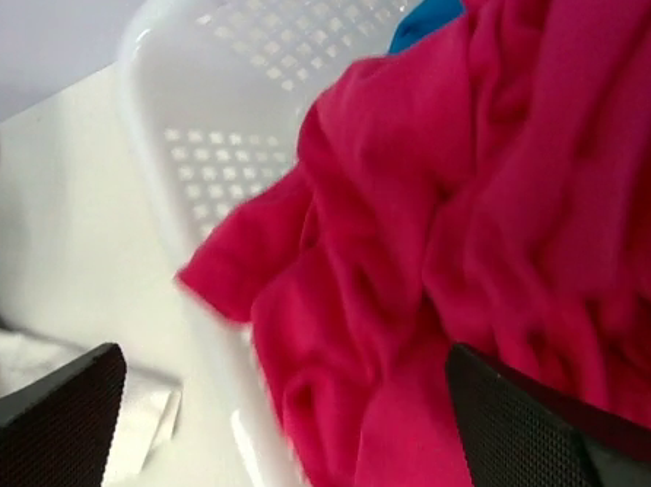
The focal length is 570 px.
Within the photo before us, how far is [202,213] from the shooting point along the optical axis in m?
0.264

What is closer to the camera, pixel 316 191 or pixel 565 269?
pixel 565 269

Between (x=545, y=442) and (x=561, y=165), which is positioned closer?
(x=545, y=442)

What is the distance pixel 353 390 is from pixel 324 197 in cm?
6.9

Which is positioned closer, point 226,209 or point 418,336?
point 418,336

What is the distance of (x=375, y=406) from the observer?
192 mm

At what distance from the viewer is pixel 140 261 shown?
1.322ft

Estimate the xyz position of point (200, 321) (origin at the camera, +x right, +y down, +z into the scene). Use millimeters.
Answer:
(-55, 35, 249)

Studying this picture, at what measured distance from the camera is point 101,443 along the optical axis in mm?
127

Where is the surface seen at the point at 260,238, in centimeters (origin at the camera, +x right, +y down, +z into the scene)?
(-2.6, -0.2, 22.6)

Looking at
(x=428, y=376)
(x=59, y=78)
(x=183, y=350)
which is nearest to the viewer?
(x=428, y=376)

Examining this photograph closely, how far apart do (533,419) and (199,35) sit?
0.244 metres

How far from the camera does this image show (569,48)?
0.538ft

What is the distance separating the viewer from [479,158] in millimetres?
186

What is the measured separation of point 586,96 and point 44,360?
0.420 meters

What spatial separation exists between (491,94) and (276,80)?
0.159m

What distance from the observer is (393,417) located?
19.0 centimetres

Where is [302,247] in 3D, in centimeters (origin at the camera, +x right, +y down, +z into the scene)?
(-0.9, 0.2, 21.9)

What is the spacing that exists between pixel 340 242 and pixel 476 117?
0.060 m

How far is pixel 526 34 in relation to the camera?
177 millimetres

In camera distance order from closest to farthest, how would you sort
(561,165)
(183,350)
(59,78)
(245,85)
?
(561,165) < (245,85) < (183,350) < (59,78)

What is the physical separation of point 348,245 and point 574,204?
72 mm

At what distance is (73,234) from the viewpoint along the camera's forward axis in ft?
1.430
